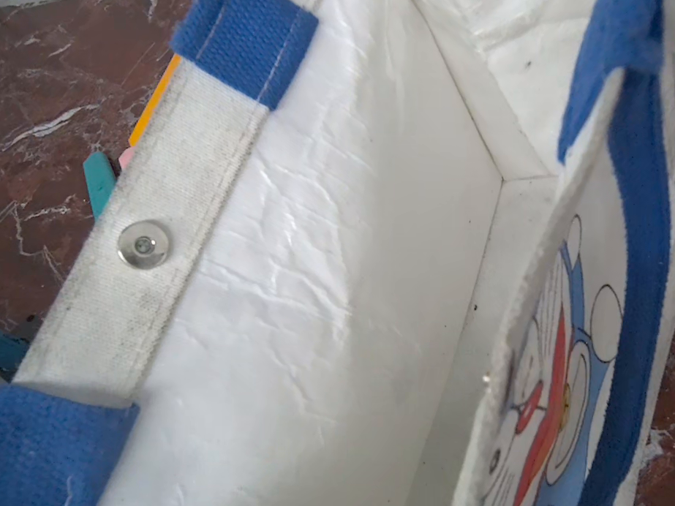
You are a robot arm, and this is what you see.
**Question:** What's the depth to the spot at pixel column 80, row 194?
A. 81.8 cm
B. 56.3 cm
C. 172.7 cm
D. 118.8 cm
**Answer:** B. 56.3 cm

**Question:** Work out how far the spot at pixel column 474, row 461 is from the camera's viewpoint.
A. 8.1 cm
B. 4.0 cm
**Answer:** A. 8.1 cm

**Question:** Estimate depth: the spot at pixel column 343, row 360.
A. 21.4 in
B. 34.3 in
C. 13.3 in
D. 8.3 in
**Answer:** D. 8.3 in

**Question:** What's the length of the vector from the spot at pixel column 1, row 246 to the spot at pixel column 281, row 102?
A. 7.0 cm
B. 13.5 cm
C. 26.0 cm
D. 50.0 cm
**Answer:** D. 50.0 cm

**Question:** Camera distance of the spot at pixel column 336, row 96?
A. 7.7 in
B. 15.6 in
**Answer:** A. 7.7 in

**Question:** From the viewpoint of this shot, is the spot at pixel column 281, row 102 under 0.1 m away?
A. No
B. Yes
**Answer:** A. No

